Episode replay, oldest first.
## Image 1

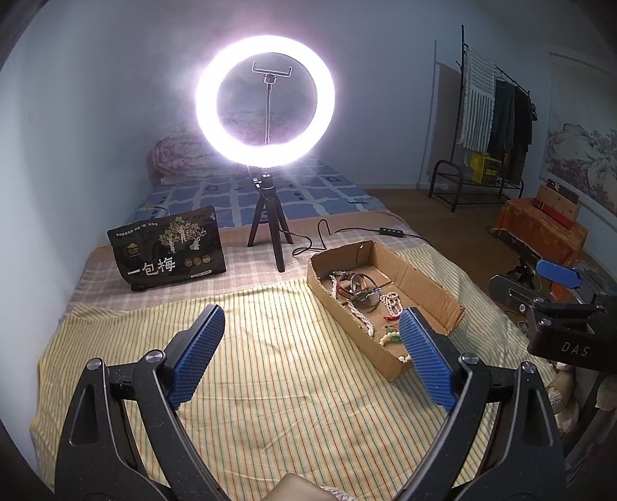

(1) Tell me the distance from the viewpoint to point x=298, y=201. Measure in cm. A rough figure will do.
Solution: Approximately 89 centimeters.
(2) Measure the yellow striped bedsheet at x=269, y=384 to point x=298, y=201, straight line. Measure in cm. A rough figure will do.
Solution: My estimate is 70 centimeters.
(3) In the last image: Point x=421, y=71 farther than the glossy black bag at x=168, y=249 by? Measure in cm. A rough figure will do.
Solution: Something like 112 centimeters.
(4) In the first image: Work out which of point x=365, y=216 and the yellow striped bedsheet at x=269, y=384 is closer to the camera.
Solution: The yellow striped bedsheet at x=269, y=384.
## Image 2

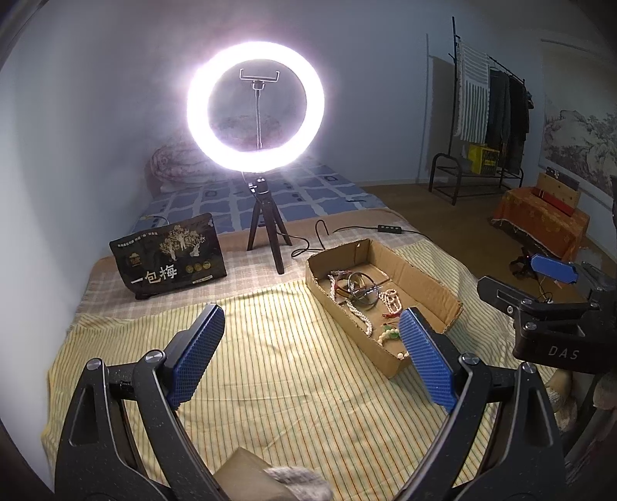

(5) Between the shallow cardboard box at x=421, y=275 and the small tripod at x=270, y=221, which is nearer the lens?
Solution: the shallow cardboard box
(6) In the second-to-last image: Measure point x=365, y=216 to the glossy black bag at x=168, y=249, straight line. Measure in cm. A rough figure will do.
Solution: Just about 58 centimeters.
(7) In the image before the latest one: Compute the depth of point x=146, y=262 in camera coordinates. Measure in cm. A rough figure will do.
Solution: I'd say 39 centimeters.
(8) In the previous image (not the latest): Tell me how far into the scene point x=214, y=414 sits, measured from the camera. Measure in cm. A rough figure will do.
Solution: Close to 23 centimeters.
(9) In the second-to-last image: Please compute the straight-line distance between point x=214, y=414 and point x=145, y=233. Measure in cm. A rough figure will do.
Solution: approx 34 centimeters
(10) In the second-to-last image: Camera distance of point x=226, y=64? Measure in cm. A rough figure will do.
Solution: 30 centimeters or so.
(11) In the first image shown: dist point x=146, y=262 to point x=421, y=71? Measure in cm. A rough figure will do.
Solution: My estimate is 235 centimeters.
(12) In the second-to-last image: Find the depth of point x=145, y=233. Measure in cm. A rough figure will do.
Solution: It's about 38 centimeters away.
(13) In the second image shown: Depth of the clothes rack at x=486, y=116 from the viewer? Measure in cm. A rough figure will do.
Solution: That's 150 centimeters.
